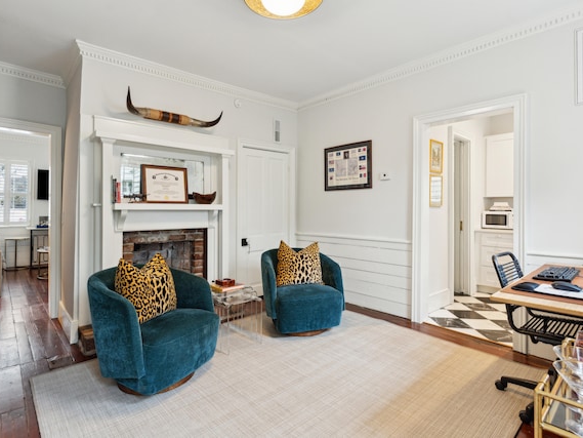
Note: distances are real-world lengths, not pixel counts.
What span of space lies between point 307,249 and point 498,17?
263cm

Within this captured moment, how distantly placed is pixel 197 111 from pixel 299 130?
5.39 ft

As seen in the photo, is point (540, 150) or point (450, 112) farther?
point (450, 112)

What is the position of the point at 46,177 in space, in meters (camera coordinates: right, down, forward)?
(-5.40, -0.90, 7.20)

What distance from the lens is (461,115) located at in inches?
130

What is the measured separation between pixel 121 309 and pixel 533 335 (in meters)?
2.54

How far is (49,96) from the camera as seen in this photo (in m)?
3.65

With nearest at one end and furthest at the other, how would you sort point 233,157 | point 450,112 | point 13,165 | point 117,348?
point 117,348
point 450,112
point 233,157
point 13,165

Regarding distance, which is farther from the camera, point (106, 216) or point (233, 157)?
point (233, 157)

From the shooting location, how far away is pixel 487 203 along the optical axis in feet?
17.1

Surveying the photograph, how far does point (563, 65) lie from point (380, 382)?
2.85 metres

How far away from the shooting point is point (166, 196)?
3603mm

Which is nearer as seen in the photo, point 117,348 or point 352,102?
point 117,348

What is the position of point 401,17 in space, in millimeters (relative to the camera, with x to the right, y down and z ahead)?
(889, -1634, 2747)

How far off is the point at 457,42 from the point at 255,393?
3478 mm

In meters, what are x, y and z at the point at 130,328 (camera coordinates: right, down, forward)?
(-0.97, 0.66, 1.99)

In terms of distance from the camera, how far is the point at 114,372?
6.79 ft

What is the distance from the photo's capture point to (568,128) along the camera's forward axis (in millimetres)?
2706

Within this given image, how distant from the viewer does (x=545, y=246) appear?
2814 mm

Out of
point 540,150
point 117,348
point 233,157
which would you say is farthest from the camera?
point 233,157

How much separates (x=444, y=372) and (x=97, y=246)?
10.4 feet

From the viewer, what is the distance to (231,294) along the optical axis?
3.06 meters

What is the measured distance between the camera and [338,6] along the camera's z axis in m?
2.56
